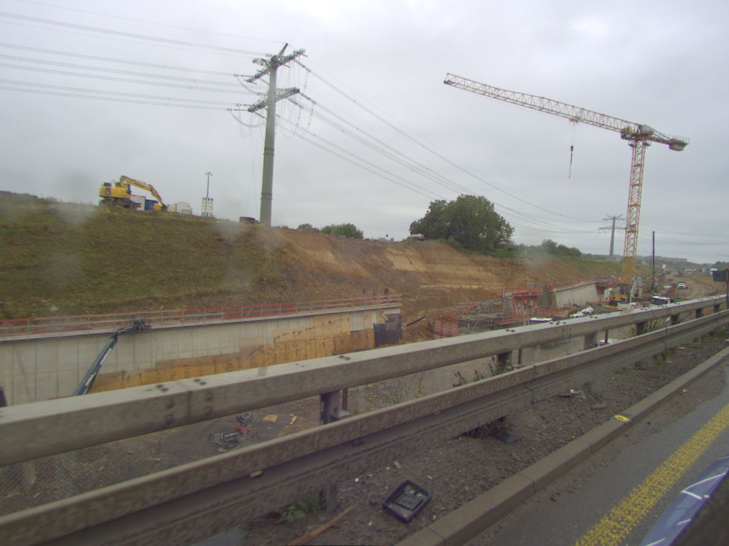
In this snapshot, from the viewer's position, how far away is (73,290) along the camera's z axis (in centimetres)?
3643

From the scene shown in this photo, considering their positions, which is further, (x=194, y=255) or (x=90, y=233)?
(x=194, y=255)

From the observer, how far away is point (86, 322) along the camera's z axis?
32.0 meters

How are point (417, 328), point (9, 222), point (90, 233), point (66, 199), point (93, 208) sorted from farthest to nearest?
point (417, 328)
point (66, 199)
point (93, 208)
point (90, 233)
point (9, 222)

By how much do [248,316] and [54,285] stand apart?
16.2m

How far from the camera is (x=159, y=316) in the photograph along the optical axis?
35.6 meters

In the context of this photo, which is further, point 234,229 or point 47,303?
point 234,229

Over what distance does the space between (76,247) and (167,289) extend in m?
9.26

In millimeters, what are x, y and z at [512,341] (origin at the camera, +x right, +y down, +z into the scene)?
(18659, 8283, 58696)

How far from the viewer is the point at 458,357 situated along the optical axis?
160 feet

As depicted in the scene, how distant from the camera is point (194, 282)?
44084 mm

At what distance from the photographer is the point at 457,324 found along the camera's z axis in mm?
62651

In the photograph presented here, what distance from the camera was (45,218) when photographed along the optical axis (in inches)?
1650

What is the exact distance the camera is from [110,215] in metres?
46.7

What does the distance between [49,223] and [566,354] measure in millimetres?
44906

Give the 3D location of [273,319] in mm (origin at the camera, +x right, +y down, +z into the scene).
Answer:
(-8907, 4392, 43563)

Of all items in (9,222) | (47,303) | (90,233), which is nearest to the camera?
(47,303)

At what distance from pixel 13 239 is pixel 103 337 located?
1409 cm

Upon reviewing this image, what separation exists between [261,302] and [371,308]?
13186mm

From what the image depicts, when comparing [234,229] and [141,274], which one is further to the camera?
[234,229]

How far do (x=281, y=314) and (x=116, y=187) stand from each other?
90.0 ft

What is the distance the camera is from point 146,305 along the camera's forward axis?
1517 inches

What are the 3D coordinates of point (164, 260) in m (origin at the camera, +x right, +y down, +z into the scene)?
(-20.33, -1.17, 44.57)
